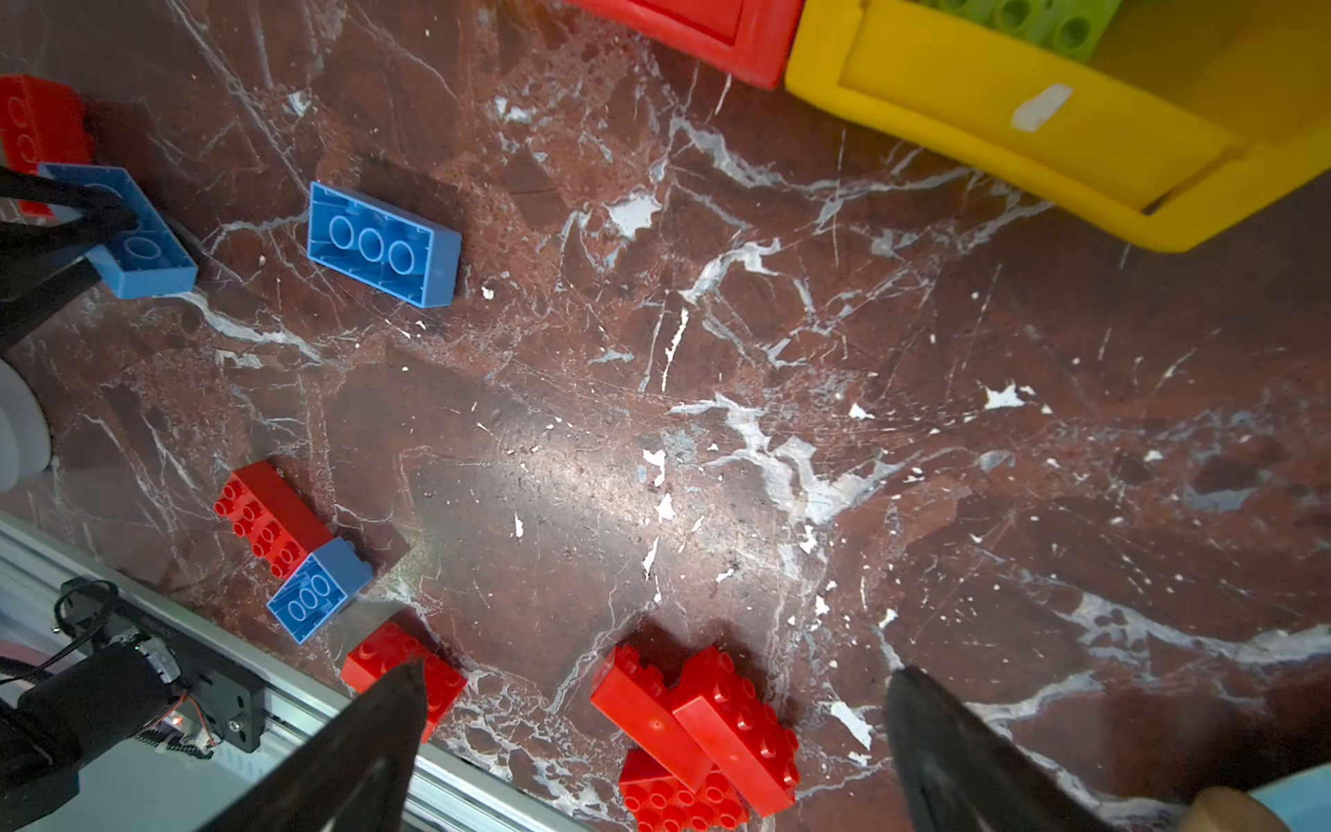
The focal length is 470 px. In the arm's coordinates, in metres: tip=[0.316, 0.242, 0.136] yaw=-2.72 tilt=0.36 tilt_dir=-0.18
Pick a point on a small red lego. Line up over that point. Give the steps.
Small red lego: pixel (265, 512)
Spot straight below the gripper: (727, 463)
Error right in the picture ≈ -0.266 m
Error up in the picture ≈ -0.050 m
Picture right, in the arm's axes = (cos(yaw), sin(yaw)) = (cos(-2.72), sin(-2.72)) = (-0.912, -0.409)
Picture up, in the arm's axes = (-sin(yaw), cos(yaw)) = (0.409, -0.912)
Move = error right × picture right + error up × picture up = -0.266 × (-0.912, -0.409) + (-0.050) × (0.409, -0.912) = (0.222, 0.154) m
New position = tip + move = (0.316, 0.242) + (0.222, 0.154) = (0.538, 0.396) m
Length of the move = √(0.222² + 0.154²) = 0.270 m
Lined up before moving (within 0.02 m)? 0.270 ≥ 0.02, so no
